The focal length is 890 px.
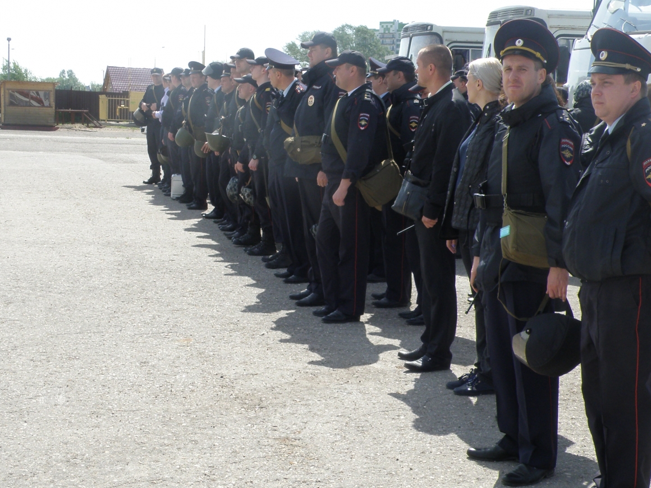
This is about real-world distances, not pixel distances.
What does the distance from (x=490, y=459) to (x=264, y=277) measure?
197 inches

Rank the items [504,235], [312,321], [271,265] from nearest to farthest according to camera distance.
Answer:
[504,235]
[312,321]
[271,265]

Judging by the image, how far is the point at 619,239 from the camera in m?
3.27

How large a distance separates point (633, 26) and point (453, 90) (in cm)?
496

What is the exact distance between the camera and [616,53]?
338 centimetres

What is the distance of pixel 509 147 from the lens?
4.06 metres

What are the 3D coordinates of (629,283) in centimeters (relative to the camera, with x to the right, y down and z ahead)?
(115, 15, 334)

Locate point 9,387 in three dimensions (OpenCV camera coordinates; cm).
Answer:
(-182, 83, 519)

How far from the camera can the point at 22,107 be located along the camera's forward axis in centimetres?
4169

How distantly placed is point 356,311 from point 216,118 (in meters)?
5.84

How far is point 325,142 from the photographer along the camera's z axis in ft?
23.6

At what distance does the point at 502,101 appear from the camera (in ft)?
15.2

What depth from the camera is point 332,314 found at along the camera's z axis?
713cm

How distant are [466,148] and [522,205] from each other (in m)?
0.96

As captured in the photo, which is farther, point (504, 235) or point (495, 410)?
point (495, 410)

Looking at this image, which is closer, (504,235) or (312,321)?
(504,235)

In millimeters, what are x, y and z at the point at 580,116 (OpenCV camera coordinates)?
(2342, -1170, 8095)

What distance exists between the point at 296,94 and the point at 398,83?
1524 millimetres

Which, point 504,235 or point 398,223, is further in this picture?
point 398,223

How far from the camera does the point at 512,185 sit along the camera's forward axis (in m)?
4.04

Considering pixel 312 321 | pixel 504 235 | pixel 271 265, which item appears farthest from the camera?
pixel 271 265

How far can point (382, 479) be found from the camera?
13.2 feet

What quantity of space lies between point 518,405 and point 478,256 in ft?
2.56
